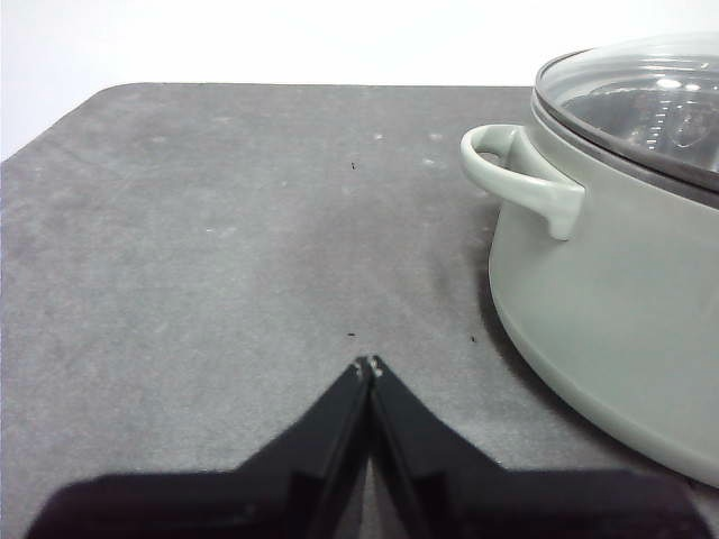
Q: So how far away from us is point (x=590, y=459) in this picture? In mm, please.
A: 239
Q: Give me the depth of point (x=217, y=45). In mm, please.
A: 707
Q: which one closer to camera, point (x=520, y=179) or point (x=53, y=364)?
A: point (x=520, y=179)
Q: What's the distance to point (x=444, y=247) from the camera position? In mm, please.
A: 386
